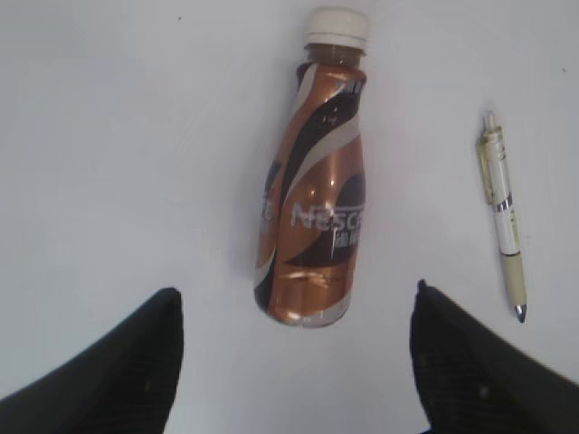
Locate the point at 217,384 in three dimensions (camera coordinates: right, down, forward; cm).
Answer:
(-5.0, 12.5, 30.8)

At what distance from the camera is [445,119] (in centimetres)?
27.8

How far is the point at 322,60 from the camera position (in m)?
0.22

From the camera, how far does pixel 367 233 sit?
291mm

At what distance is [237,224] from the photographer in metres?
0.28

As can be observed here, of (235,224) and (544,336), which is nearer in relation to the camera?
(235,224)

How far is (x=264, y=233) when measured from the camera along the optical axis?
24.4cm

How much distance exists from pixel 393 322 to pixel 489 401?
239mm

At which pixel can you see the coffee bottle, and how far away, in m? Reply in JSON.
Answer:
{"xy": [316, 195], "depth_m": 0.224}

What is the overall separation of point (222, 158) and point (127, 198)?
62mm

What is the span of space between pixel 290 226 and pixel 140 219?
102 mm

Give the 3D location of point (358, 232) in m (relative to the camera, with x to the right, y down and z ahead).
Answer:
(0.038, 0.017, 0.244)

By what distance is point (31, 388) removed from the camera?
0.07 metres

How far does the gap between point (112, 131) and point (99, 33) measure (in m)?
0.05

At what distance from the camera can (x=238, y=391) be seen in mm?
311

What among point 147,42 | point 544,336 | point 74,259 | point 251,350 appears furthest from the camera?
point 544,336

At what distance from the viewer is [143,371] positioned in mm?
91

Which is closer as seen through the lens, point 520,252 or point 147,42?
point 147,42
